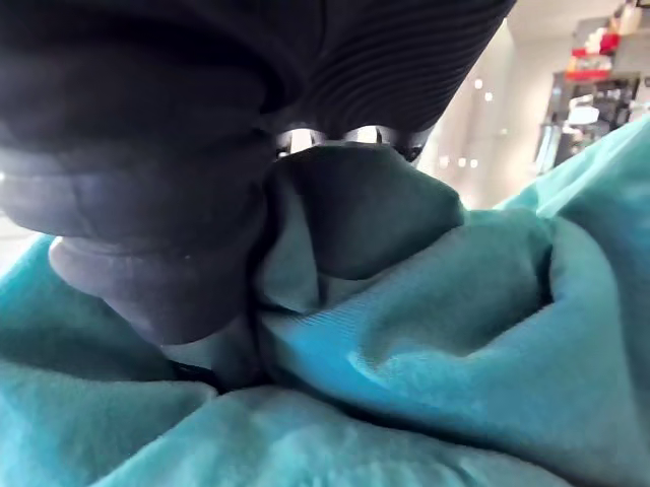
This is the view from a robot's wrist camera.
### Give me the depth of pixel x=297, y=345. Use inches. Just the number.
2.6

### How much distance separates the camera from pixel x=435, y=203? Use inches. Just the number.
2.9

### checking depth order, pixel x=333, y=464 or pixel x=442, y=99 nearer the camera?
pixel x=333, y=464

